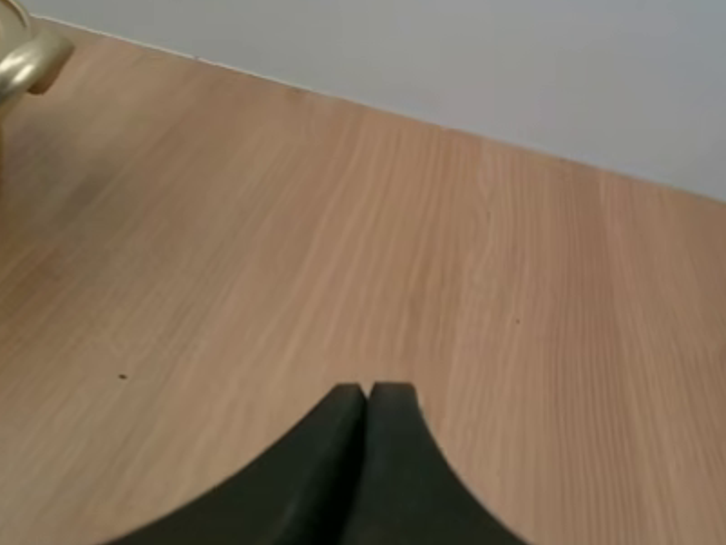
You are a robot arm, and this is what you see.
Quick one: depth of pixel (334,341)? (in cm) 30.4
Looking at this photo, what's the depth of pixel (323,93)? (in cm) 47.8
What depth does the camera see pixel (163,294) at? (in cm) 30.9
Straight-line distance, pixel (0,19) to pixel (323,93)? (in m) 0.209
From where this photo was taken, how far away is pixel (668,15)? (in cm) 40.0
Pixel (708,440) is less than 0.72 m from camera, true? Yes
